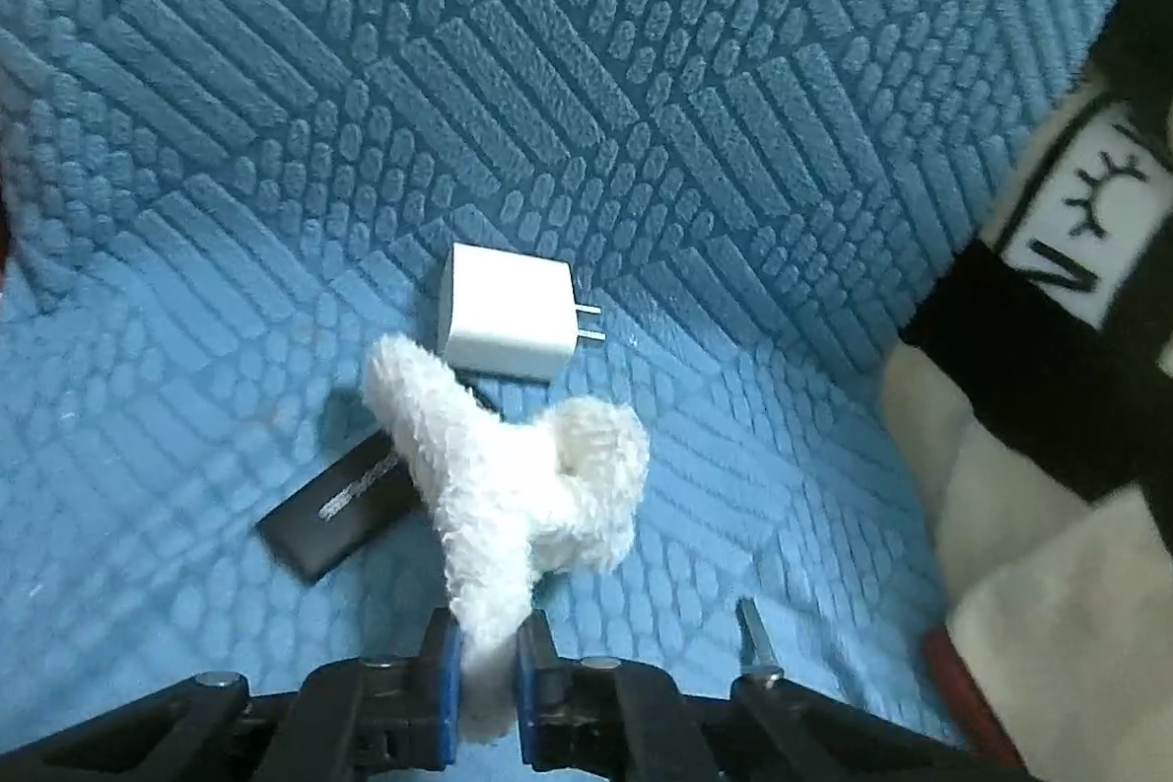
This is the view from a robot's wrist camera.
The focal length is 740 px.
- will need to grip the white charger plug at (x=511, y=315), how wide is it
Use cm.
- My estimate is 4.6 centimetres.
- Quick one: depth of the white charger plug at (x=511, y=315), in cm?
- Estimated at 23.5 centimetres.
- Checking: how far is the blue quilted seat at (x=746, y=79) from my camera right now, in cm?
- That's 19.9 centimetres.
